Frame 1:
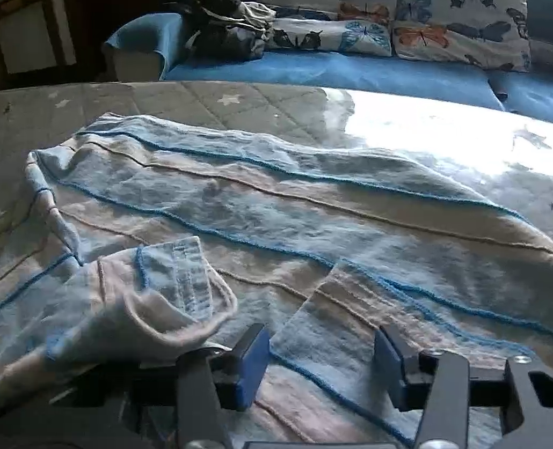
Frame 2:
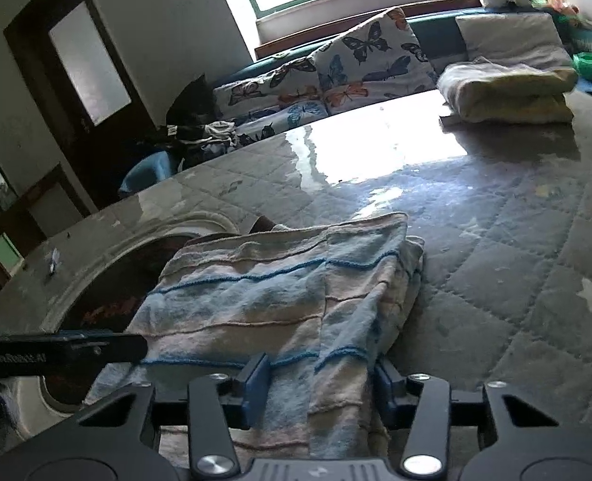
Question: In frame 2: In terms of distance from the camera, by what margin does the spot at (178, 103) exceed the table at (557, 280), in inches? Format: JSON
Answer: {"value_in": 69.0}

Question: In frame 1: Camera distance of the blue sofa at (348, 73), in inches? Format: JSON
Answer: {"value_in": 48.1}

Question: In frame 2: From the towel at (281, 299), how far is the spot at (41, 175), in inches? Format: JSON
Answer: {"value_in": 121.6}

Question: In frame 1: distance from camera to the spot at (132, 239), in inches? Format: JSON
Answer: {"value_in": 9.1}

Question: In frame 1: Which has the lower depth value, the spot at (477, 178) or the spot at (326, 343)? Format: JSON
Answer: {"value": "spot at (326, 343)"}

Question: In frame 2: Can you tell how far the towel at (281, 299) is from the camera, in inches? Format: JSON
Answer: {"value_in": 7.2}

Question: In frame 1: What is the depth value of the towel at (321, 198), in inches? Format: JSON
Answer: {"value_in": 9.6}

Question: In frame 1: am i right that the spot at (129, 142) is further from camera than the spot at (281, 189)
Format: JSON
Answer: {"value": true}

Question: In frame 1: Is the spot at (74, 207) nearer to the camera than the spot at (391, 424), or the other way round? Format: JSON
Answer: {"value": "spot at (391, 424)"}

